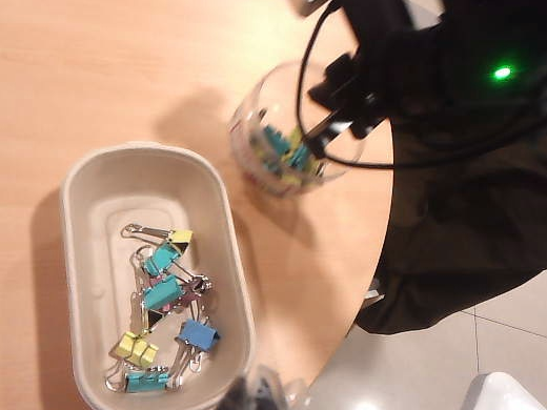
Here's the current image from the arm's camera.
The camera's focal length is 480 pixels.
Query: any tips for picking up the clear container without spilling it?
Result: Grip it gently around the sides and keep it upright so the contents don't fall out.
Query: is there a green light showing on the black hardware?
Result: Yes, a small green light is lit on it.
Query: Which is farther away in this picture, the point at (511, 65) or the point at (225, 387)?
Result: point at (225, 387)
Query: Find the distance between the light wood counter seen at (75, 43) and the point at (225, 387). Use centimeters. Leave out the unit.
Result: 31.2
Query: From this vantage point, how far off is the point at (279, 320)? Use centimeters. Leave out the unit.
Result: 39.9
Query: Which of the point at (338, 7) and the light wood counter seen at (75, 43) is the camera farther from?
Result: light wood counter seen at (75, 43)
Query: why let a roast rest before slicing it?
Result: Resting lets the juices redistribute so the meat stays moist when cut.
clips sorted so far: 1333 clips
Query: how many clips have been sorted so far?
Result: 1333 clips have been sorted so far.
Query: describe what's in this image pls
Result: A beige tray of colorful binder clips sits on a light wood table next to a clear container holding more colorful items, with a black robotic gripper reaching over the container.
